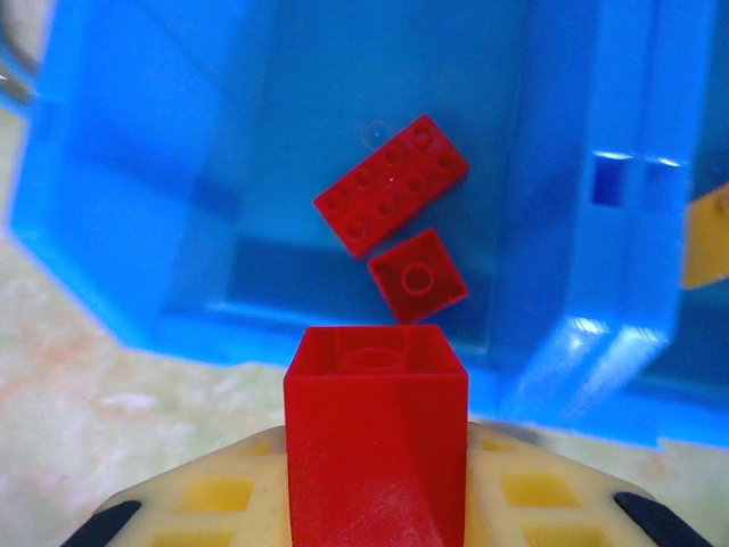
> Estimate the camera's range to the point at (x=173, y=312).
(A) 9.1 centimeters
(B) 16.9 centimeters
B
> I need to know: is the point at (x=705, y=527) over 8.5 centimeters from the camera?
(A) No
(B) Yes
B
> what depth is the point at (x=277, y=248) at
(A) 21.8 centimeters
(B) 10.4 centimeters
A
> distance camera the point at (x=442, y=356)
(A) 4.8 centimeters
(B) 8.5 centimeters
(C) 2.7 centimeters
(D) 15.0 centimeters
B
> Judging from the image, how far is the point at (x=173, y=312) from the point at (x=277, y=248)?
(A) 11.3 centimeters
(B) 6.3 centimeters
B
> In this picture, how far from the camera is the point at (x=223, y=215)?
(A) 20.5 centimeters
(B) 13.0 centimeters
A
